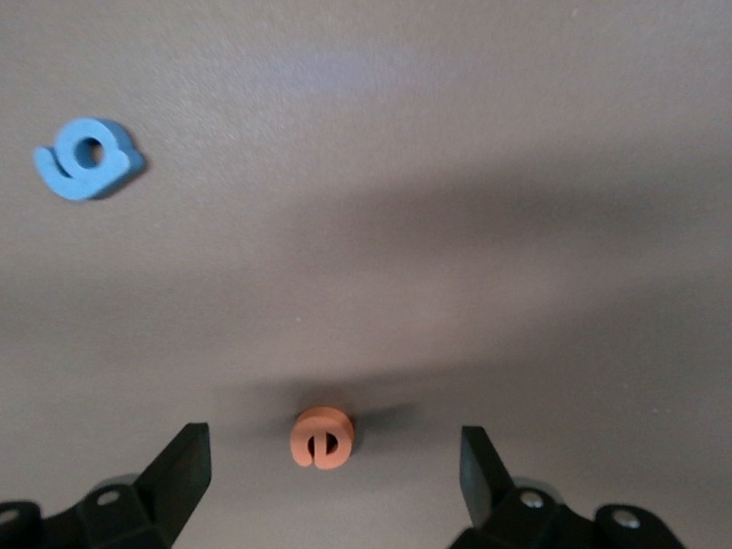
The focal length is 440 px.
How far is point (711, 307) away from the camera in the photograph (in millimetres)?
161

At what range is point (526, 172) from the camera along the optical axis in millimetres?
154

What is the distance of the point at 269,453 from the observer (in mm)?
193

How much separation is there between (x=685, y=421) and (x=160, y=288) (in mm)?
215

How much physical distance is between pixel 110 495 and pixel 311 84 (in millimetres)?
135

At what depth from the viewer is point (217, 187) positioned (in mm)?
165

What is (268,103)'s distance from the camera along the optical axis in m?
0.16

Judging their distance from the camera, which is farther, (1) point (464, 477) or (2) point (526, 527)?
(1) point (464, 477)

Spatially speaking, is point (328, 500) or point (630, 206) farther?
point (328, 500)

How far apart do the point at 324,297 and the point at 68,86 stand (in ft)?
0.40

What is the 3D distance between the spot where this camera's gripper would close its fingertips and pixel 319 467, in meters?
0.03

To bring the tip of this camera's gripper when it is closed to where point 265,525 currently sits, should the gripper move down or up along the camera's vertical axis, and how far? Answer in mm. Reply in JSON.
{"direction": "down", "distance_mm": 56}

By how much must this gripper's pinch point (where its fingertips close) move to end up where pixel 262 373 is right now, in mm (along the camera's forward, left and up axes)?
(19, 33, 20)

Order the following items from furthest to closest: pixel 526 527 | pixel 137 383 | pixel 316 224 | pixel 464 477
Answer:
pixel 137 383
pixel 316 224
pixel 464 477
pixel 526 527

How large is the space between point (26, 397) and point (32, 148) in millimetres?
110

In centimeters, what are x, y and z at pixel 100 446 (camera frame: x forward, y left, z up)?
(19.9, 12.2, -7.8)

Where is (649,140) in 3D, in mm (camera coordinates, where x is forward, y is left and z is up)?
(148, -95, 46)

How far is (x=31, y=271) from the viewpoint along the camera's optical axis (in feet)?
0.59

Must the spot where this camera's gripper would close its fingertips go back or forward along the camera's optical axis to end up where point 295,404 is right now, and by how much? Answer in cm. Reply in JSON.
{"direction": "forward", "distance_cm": 2.2}

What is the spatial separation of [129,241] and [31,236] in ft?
0.14

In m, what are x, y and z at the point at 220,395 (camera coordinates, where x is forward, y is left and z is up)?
(0.187, 0.063, -0.050)

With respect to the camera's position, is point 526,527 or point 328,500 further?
point 328,500

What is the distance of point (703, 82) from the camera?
0.14 metres

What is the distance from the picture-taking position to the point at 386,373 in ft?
0.59

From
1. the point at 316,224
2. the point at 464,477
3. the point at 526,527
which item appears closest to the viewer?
the point at 526,527

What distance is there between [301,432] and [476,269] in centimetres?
9.5

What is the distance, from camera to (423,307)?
0.558 ft
